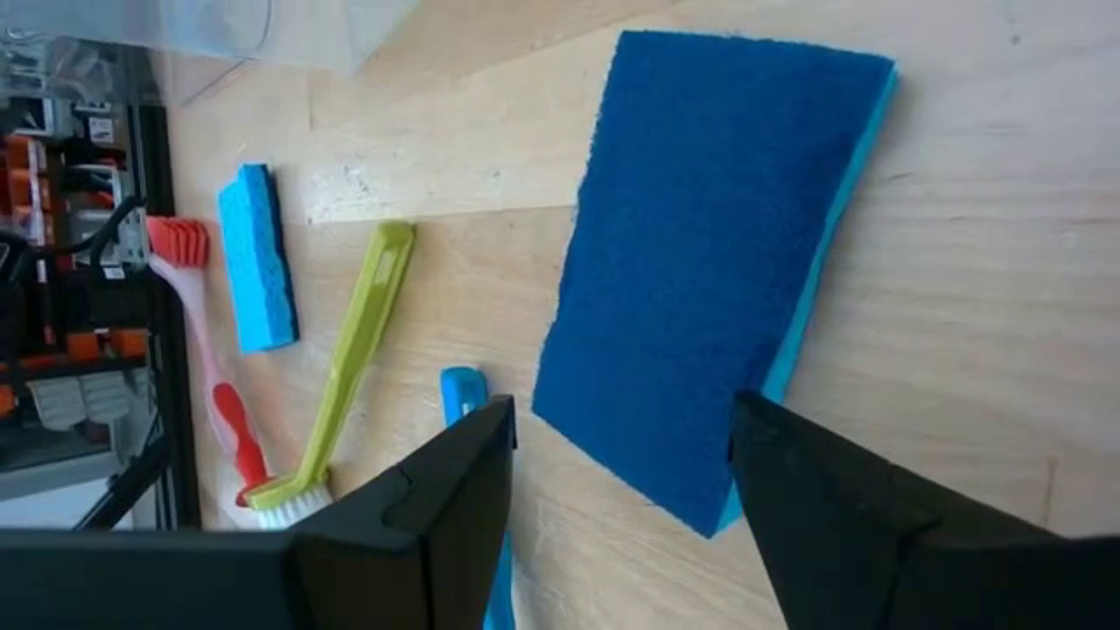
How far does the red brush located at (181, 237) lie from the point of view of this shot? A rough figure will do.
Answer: 0.41 metres
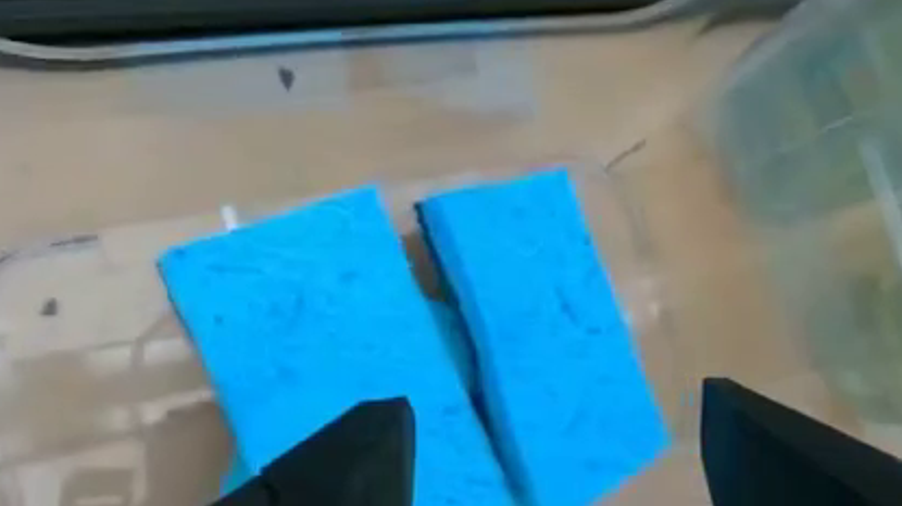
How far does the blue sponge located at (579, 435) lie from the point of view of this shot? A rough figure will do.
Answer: 0.21 metres
